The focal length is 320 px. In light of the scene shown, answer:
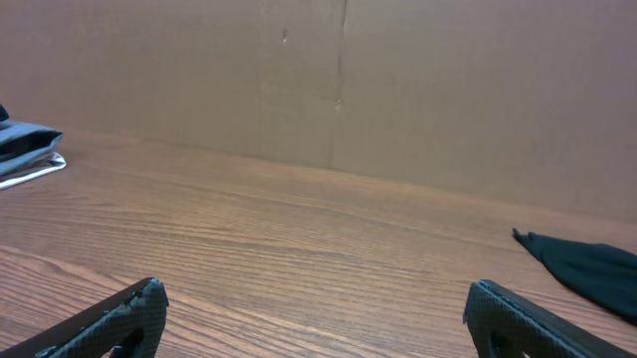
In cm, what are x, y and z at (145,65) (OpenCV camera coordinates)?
(-34.0, -22.5, 64.1)

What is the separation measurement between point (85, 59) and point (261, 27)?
403mm

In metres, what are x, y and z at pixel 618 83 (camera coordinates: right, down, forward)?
(0.450, -0.141, 0.476)

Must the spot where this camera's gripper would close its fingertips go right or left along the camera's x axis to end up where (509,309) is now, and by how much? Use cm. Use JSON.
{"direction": "right", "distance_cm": 4.6}

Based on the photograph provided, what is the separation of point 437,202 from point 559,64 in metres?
0.28

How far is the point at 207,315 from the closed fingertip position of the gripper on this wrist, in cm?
25.6

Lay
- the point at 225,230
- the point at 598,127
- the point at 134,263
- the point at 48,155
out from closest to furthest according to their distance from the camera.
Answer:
1. the point at 134,263
2. the point at 225,230
3. the point at 598,127
4. the point at 48,155

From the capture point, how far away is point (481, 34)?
48.9 cm

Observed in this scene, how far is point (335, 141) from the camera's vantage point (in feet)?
2.04

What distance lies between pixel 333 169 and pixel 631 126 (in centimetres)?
48.2

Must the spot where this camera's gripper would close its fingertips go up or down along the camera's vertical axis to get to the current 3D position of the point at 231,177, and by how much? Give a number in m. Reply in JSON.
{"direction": "up", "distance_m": 0.035}

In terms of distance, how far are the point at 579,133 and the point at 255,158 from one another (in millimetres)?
574

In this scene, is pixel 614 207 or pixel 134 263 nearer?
pixel 134 263

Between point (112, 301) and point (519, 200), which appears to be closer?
point (112, 301)

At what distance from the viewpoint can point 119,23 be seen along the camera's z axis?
0.61 meters

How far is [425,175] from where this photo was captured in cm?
60.9

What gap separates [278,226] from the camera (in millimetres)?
456

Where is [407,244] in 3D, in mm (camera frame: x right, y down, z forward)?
(125, 91, 440)

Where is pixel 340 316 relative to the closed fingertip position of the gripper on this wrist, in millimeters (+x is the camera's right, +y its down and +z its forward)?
(25, 104, 226)

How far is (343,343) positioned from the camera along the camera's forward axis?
293mm

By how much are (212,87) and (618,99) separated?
67.9cm

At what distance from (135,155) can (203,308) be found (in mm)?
442

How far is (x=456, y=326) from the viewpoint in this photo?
1.050ft

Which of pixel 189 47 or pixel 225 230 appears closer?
pixel 225 230

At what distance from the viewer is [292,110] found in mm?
614

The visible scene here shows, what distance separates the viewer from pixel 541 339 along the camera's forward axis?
0.07 m

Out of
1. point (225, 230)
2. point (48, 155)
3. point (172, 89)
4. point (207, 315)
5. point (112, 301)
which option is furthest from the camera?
point (172, 89)
